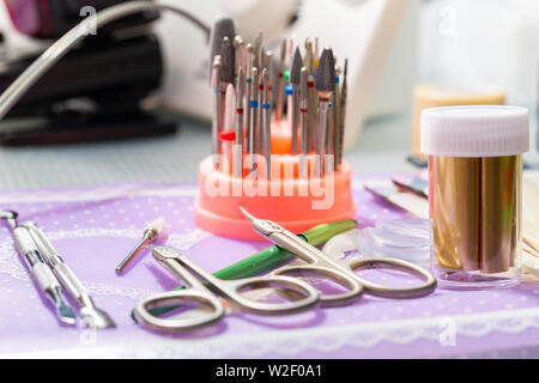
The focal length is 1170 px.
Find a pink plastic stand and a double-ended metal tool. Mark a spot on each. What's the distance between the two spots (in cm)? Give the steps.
Pink plastic stand: at (272, 194), depth ~ 48.1 cm
Double-ended metal tool: at (70, 281), depth ~ 41.7 cm
Difference across the image ~ 7.9 cm
Depth difference = 48.1 - 41.7 = 6.4 cm
Straight-line distance = sqrt(difference across the image**2 + depth difference**2) = sqrt(7.9**2 + 6.4**2) = 10.2 cm
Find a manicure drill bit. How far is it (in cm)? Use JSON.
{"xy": [323, 101], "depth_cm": 48.8}
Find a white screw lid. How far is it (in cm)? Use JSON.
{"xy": [474, 131], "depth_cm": 40.4}
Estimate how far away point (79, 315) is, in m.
0.399
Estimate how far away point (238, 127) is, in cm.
49.7
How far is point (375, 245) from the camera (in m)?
0.455
